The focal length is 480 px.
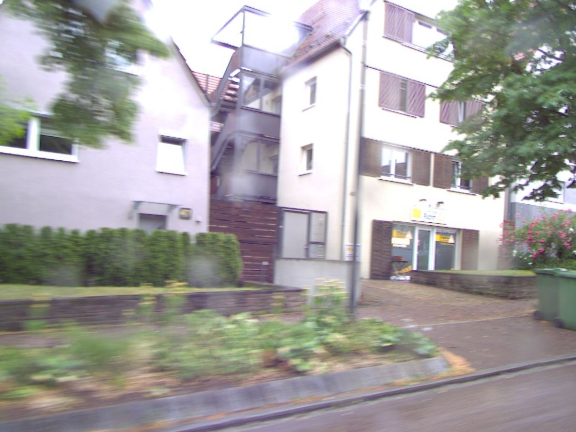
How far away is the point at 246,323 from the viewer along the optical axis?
597cm

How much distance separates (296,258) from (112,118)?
9792 mm

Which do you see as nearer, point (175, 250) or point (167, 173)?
point (175, 250)

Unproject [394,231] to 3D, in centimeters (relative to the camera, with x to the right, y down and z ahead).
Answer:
(422, 60, 1936)

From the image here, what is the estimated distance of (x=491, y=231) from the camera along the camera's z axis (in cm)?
2214

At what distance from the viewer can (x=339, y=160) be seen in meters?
17.8

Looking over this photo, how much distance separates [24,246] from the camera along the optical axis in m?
10.7

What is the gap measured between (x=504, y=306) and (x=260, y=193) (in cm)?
1265

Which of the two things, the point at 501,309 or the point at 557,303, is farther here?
the point at 501,309

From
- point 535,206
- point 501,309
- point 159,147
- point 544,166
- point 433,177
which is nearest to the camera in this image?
point 501,309

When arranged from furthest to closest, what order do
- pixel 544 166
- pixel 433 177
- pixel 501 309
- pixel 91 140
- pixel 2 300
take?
pixel 433 177 → pixel 544 166 → pixel 501 309 → pixel 2 300 → pixel 91 140

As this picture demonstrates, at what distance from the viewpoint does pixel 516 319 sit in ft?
31.8

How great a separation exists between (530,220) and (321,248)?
27.2 feet

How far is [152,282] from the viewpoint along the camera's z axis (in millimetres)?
11117

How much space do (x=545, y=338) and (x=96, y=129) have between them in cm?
749

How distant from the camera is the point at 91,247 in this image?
11130mm

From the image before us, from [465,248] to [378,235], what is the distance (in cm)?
499

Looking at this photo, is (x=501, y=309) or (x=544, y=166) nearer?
(x=501, y=309)

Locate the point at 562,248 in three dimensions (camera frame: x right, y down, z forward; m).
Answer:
(11.10, 1.30, 20.15)

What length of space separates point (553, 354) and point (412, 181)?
13.1m

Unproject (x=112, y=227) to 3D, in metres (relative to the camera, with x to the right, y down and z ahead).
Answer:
(-4.20, 0.26, 11.17)

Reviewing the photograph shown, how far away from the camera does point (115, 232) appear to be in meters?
10.8

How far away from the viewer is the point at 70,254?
11151 mm
